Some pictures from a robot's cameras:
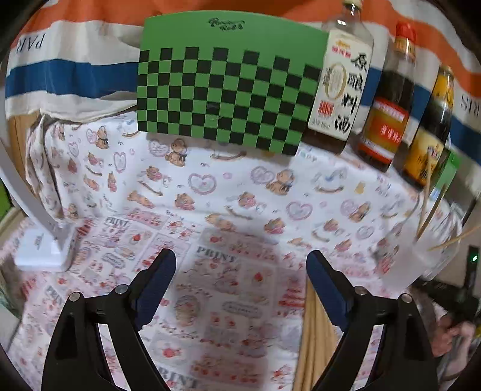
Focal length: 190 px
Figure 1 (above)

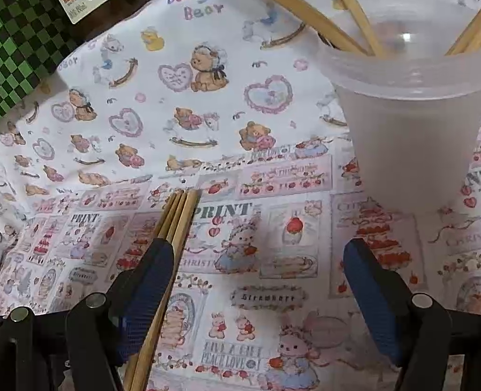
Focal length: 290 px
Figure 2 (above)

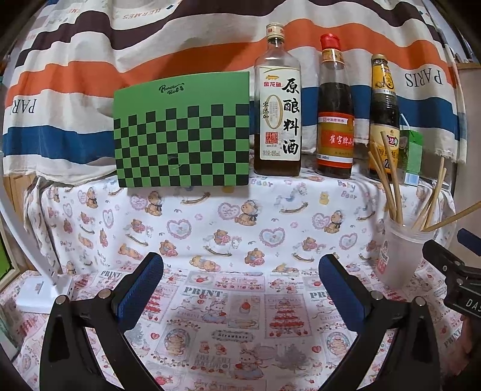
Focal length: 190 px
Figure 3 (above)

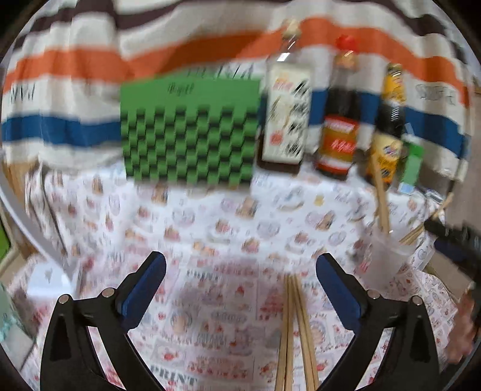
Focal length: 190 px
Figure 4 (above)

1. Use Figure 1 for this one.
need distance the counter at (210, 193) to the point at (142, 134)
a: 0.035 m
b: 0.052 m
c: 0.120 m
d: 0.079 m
c
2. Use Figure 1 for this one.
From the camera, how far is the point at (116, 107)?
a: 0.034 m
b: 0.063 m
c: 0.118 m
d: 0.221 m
d
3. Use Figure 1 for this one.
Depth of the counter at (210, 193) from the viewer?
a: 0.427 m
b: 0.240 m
b
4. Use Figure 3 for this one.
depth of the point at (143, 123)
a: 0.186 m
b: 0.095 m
a
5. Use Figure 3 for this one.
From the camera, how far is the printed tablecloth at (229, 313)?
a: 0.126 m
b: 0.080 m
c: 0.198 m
c
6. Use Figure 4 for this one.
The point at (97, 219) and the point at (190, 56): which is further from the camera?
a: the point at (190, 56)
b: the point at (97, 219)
b
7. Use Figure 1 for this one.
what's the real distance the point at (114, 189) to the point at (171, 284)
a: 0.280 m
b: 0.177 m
b
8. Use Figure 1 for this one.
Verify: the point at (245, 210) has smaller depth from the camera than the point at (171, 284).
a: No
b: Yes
a
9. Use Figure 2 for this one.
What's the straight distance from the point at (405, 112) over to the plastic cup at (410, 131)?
0.013 m
